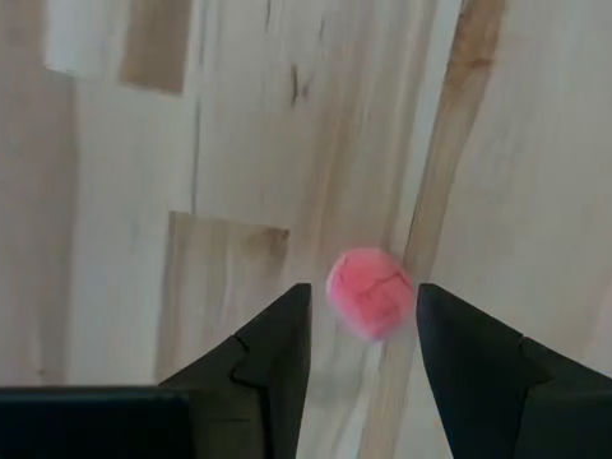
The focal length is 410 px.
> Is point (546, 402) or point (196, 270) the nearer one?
point (546, 402)
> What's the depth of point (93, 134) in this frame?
5.7 inches
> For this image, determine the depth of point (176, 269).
6.1 inches
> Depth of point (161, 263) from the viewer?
6.1 inches
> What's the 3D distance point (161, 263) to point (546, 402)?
5.3 inches
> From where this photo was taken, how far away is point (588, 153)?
5.8 inches
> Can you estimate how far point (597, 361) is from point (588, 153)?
3.6 inches
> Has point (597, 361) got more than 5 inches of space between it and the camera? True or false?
true
